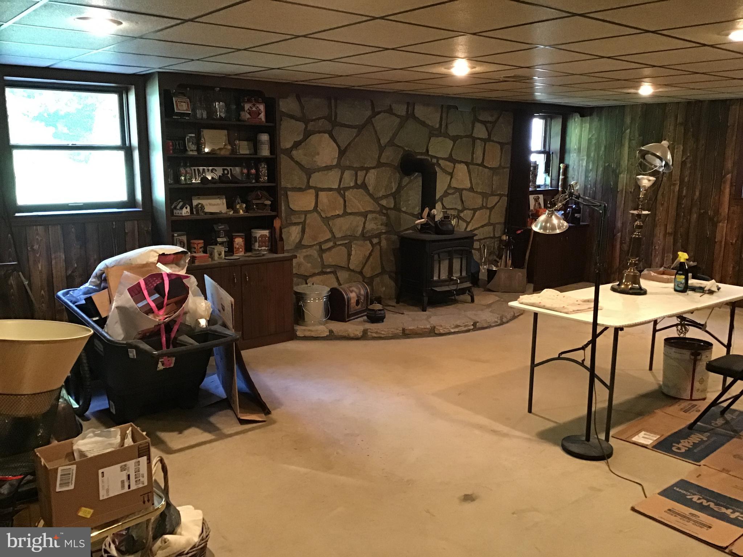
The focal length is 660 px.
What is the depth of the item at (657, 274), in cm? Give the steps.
Opposite edges: (641, 272), (674, 277)
Actual span ≈ 24.5 cm
Span in pixels = √((674 − 641)² + (277 − 272)²) = 33 px
Distance = focal length × actual span ÷ span in pixels = 660 × 24.5 ÷ 33 = 490.0 cm
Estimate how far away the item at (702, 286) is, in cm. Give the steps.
Opposite edges: (688, 287), (720, 288)
Actual span ≈ 21.7 cm
Span in pixels = √((720 − 688)² + (288 − 287)²) = 32 px
Distance = focal length × actual span ÷ span in pixels = 660 × 21.7 ÷ 32 = 447.6 cm
